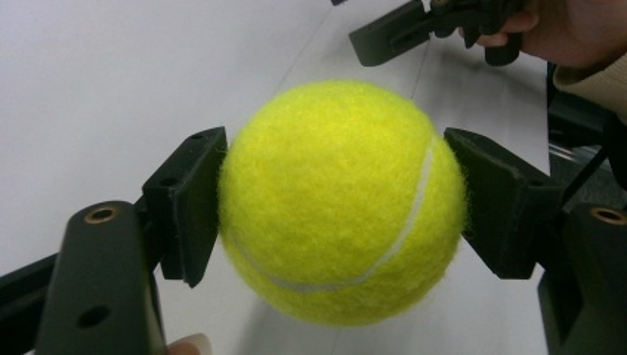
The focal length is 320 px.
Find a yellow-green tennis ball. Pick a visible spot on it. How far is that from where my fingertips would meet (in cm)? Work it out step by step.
Where the fingertips would meet: pixel (327, 163), depth ≈ 10.8 cm
Yellow-green tennis ball: pixel (342, 200), depth ≈ 7.5 cm
Ahead = object depth − fingertip depth = 7.5 − 10.8 = -3.3 cm
Right of the fingertips ≈ 0.2 cm
Down from the fingertips ≈ 1.0 cm
Total distance = √(ahead² + right² + down²) = √((-3.3)² + 0.2² + 1.0²) = 3.5 cm
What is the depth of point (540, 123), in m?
0.26
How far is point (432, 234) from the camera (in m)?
0.08
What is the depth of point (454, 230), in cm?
8.3
